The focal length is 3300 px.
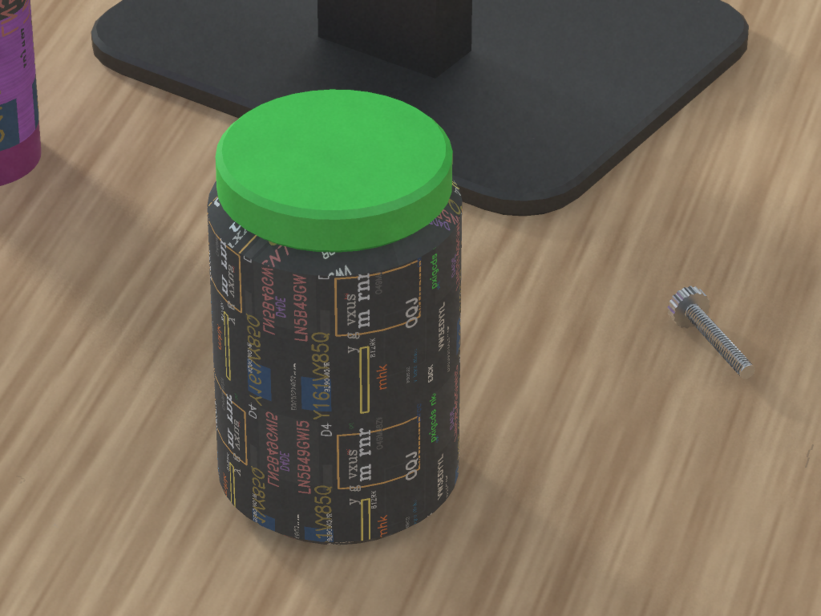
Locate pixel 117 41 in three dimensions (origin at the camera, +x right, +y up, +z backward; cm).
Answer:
(-11.4, 10.3, -128.2)

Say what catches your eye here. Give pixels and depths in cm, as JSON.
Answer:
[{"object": "bolt", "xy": [695, 314], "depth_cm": 113.4}]

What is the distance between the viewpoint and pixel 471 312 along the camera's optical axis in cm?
115.1

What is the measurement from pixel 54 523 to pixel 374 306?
5.55 inches

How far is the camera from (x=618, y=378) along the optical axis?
1120 mm

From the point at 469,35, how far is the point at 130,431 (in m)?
0.256

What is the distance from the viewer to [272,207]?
3.202ft

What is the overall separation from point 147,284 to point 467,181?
125mm

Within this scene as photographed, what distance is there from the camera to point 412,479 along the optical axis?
1.035 m

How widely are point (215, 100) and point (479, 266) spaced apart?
0.467 feet

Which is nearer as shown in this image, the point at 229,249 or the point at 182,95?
the point at 229,249

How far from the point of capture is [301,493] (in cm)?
102.9

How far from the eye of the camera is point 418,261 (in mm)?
988

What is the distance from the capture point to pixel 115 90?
4.171 ft

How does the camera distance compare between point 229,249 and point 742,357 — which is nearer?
point 229,249

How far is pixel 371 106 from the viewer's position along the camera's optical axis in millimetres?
1020

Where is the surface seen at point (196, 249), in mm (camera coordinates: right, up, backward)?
(-77, 21, -1183)

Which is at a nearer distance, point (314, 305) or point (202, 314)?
point (314, 305)
